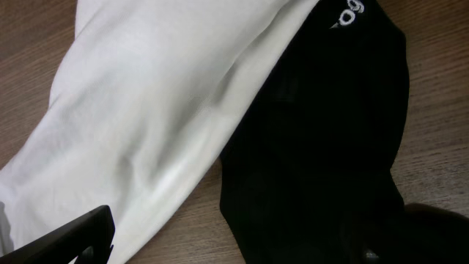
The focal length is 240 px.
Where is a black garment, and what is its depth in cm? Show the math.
Position in the image: (310, 151)
Endpoints: (235, 130), (401, 133)
Size in pixels = √((401 - 235)² + (133 - 130)²) = 166 px
Actual size ≈ 11.3 cm
Depth = focal length · actual size / size in pixels = 240 · 11.3 / 166 = 16.3 cm
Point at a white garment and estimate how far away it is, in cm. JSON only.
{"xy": [170, 59], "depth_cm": 16.6}
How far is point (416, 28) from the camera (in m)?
0.151
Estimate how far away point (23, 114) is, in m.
0.215
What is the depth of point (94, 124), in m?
0.189
